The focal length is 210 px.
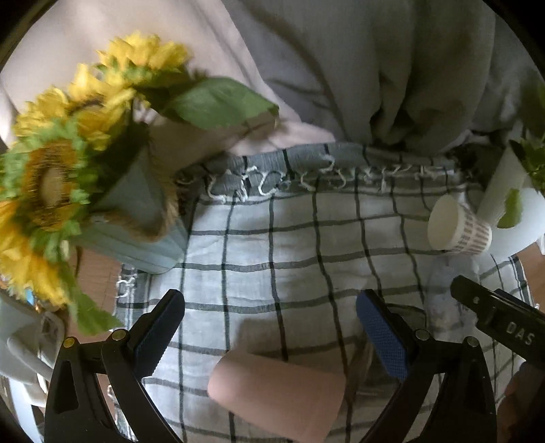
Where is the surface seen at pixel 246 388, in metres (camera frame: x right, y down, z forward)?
(-0.018, 0.118, 0.125)

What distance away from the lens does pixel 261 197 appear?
30.2 cm

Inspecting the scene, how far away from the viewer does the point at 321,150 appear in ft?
0.938

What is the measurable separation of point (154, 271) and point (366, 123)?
0.348m

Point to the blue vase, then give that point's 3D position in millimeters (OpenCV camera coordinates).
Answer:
(136, 235), at (-128, 4, 172)

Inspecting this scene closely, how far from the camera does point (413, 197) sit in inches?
10.42

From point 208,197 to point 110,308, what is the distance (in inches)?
9.47

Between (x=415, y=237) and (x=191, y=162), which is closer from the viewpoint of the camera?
(x=415, y=237)

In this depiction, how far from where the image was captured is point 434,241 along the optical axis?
0.694ft

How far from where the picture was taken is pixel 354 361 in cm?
17.1

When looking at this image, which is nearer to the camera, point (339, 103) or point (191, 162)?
point (339, 103)

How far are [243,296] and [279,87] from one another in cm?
29.3

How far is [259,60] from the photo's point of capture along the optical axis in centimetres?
21.8

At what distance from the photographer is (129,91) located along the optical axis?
84 millimetres

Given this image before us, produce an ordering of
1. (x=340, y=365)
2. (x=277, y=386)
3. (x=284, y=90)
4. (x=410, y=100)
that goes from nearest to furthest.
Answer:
(x=277, y=386), (x=340, y=365), (x=410, y=100), (x=284, y=90)

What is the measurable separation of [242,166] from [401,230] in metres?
0.241

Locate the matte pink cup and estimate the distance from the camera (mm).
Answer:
[278, 397], 116 mm

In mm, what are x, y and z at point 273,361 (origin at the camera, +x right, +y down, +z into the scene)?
(2, 108, 150)

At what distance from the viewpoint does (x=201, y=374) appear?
18.2 centimetres

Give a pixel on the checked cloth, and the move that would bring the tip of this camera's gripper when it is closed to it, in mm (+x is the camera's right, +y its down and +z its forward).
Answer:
[259, 245], offset (-13, -17, 130)
